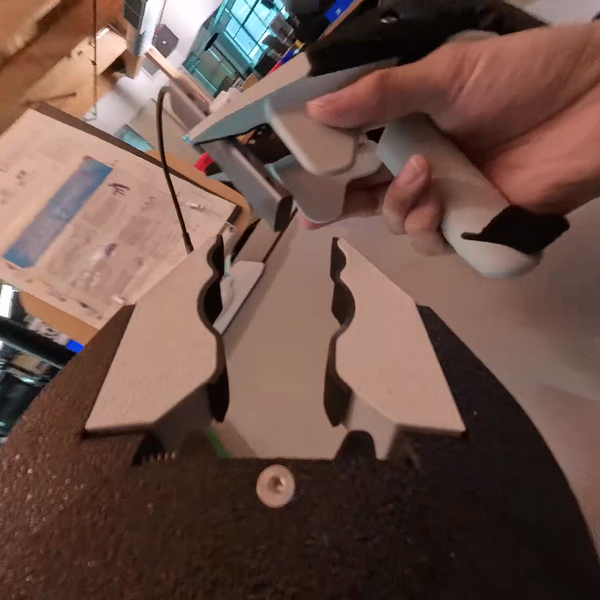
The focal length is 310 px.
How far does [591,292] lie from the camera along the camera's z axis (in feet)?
0.675

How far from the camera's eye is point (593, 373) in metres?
0.186

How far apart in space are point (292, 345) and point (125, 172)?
0.418 meters

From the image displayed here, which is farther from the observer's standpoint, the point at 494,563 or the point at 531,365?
the point at 531,365

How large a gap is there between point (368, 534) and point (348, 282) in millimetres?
68

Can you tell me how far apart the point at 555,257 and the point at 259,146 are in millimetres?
217

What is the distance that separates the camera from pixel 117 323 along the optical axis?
3.31 inches

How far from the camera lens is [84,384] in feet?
0.225

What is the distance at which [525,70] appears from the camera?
0.117 meters

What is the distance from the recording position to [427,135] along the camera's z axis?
14.6cm

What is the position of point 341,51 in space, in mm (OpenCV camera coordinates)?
(17, -108, 127)

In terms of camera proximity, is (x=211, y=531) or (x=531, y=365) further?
(x=531, y=365)

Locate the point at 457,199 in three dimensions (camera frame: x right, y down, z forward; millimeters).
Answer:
(69, -46, 141)

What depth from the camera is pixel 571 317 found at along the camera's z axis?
206 millimetres

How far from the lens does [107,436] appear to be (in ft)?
0.200

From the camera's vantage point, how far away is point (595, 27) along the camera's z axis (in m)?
0.114

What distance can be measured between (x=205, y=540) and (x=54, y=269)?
0.551 meters

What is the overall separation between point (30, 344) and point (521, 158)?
37.82 inches

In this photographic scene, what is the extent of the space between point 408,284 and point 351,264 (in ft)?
0.713

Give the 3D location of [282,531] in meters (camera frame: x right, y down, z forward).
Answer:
(-0.003, 0.033, 0.048)
